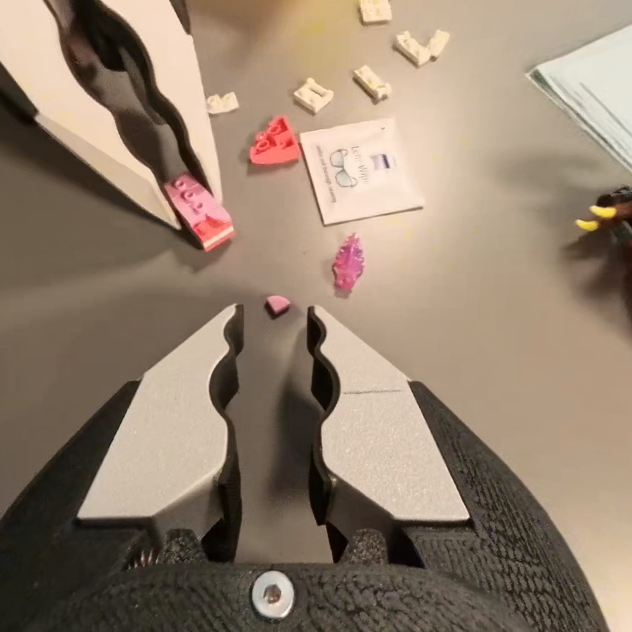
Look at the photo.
Of the spot at pixel (x=469, y=558) and the spot at pixel (x=575, y=126), the one farther from the camera is the spot at pixel (x=575, y=126).
Seen from the camera, of the spot at pixel (x=101, y=429) and the spot at pixel (x=325, y=247) the further one is the spot at pixel (x=325, y=247).
From the lens, the spot at pixel (x=271, y=6) is about 23.9 cm away.
From where the picture was taken, the spot at pixel (x=268, y=410) is about 14.3 cm away.
Measured from the camera, the spot at pixel (x=199, y=290) is 16.1 cm away.
